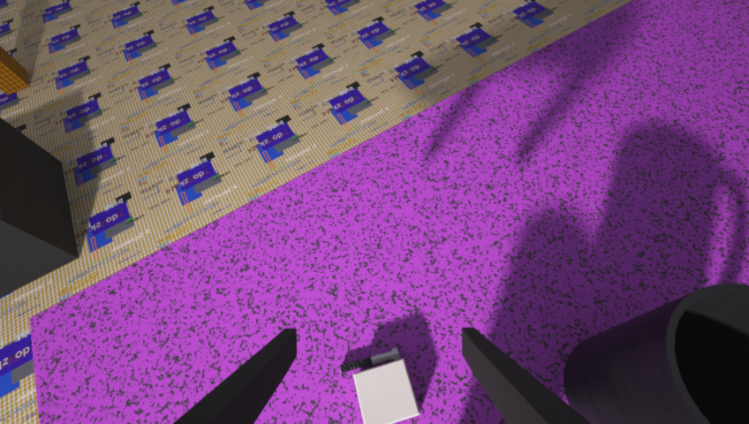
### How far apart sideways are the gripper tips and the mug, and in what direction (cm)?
Right: 11.5 cm.

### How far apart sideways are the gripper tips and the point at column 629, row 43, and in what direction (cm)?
Right: 27.5 cm.

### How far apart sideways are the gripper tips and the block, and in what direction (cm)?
Right: 0.5 cm.

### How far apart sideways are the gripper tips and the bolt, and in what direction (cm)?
Left: 0.5 cm.

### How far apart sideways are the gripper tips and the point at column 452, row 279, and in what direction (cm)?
Right: 5.8 cm.

